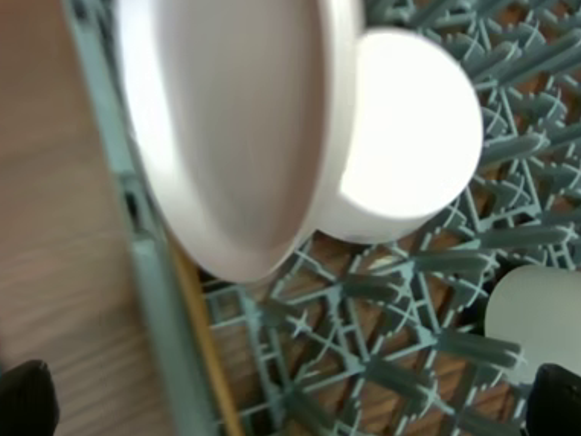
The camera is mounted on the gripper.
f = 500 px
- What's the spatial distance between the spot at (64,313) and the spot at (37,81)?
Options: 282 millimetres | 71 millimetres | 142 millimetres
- 142 millimetres
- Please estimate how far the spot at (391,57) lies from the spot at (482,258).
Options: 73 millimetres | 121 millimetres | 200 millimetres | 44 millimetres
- 121 millimetres
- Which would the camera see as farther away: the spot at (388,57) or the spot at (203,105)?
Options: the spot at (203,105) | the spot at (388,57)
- the spot at (388,57)
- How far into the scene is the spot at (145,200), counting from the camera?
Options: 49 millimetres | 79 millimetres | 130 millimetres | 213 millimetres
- 213 millimetres
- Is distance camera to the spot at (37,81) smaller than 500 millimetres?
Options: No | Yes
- Yes
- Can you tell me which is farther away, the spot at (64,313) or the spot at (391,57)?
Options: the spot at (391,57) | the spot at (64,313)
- the spot at (64,313)
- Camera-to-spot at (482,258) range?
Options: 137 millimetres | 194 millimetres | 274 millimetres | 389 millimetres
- 274 millimetres
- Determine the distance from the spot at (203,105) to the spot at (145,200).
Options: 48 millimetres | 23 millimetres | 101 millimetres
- 48 millimetres
